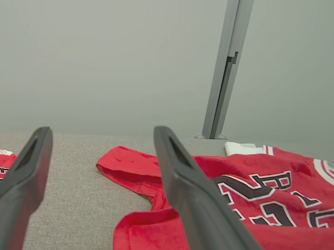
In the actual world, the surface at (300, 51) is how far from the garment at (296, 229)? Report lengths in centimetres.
63.7
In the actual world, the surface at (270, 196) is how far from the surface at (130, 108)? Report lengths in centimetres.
48.6
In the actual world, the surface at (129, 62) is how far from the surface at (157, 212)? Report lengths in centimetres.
51.9
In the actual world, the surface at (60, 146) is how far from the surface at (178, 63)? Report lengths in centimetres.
42.1
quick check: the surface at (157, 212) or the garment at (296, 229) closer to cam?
surface at (157, 212)
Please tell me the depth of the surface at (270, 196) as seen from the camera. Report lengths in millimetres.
333
